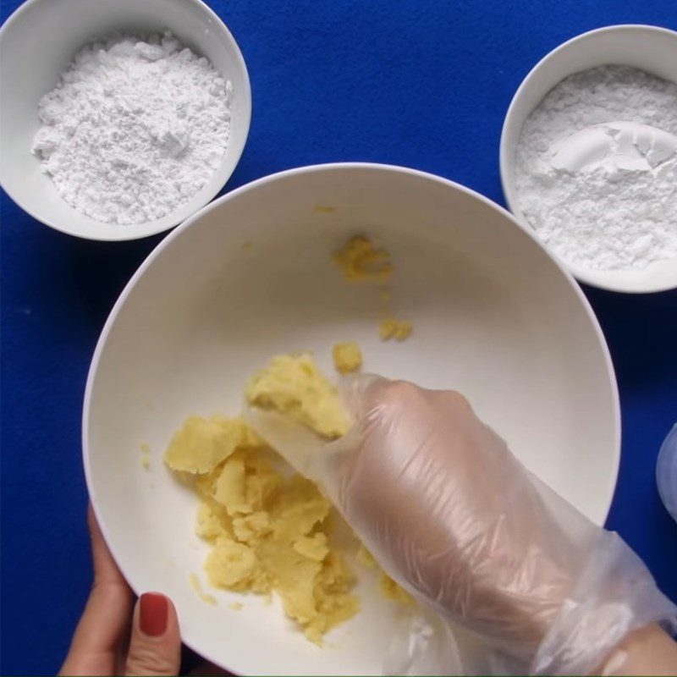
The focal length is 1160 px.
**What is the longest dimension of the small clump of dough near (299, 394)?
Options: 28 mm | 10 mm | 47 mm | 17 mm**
47 mm

